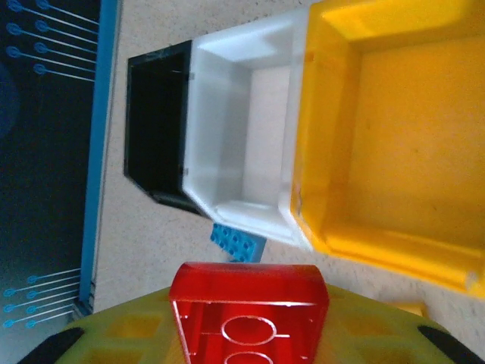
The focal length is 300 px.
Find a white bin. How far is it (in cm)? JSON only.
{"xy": [246, 67], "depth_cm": 31.6}
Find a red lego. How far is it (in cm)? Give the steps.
Pixel: (241, 314)
Edge pixels: (173, 313), (326, 313)
Span in the image = 326 - 173 = 153 px
Physical span: about 3.3 cm
Depth = focal length * physical span / span in the image = 300 * 3.3 / 153 = 6.5 cm
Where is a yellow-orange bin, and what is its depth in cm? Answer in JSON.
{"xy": [388, 195], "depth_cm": 23.7}
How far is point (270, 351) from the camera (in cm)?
7.0
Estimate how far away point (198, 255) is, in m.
0.398
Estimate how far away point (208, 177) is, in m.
0.301
